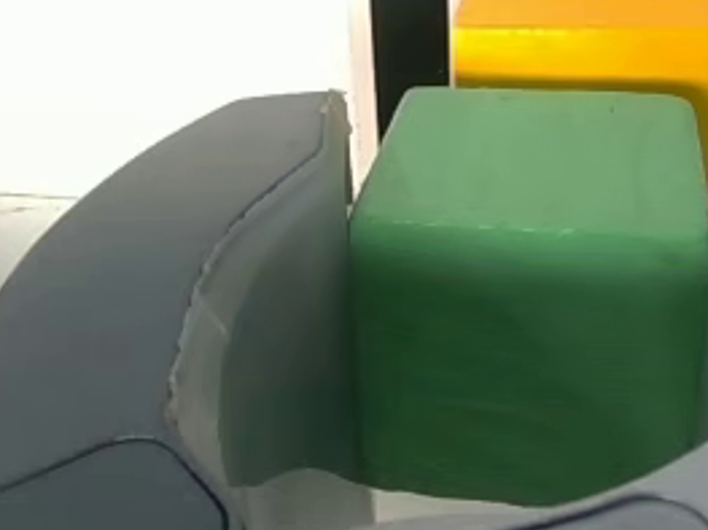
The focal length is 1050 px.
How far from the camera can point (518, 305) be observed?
11.4 centimetres

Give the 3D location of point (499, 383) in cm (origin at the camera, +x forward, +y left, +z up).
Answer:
(12.0, -1.6, -1.3)

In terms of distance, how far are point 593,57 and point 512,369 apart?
5.1cm

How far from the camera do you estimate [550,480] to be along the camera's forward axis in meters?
0.12

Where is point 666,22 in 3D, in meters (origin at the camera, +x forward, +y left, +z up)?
(0.143, -0.043, 0.033)

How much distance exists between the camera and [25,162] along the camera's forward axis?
0.28 m

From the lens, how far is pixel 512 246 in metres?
0.11

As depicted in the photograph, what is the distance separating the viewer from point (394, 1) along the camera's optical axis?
0.24 metres

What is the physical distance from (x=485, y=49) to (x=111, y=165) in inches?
6.05

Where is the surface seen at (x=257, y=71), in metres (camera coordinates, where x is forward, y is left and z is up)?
(0.255, 0.024, 0.047)

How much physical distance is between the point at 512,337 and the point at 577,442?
1.6 centimetres

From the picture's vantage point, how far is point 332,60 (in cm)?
24.9

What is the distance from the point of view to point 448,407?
123 mm

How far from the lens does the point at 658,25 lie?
143mm

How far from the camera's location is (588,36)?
0.476 ft
